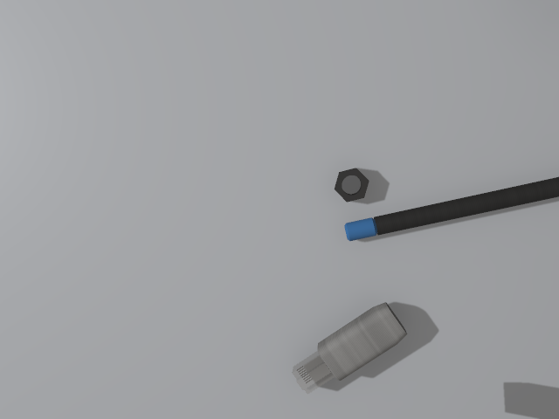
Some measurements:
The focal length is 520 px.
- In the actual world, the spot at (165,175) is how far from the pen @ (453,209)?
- 0.124 metres
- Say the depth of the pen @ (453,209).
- 0.215 metres
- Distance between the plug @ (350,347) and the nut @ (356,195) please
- 0.064 metres
